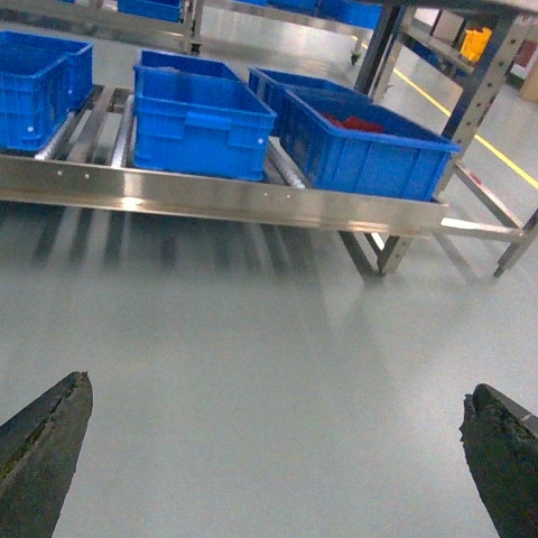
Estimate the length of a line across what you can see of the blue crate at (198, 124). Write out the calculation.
Actual size ~ 29.5 cm
Opposite edges: (137, 116), (269, 134)
Apparent size = sqrt((269 - 137)**2 + (134 - 116)**2) = 133 px
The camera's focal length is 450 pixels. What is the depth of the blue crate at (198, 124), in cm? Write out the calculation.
Depth = focal length * actual size / apparent size = 450 * 29.5 / 133 = 99.8 cm
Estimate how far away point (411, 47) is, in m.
1.578
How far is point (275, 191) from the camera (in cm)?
104.2
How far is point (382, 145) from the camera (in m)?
1.061
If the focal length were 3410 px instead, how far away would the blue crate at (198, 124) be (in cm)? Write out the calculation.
Depth = focal length * actual size / apparent size = 3410 * 29.5 / 133 = 756.4 cm
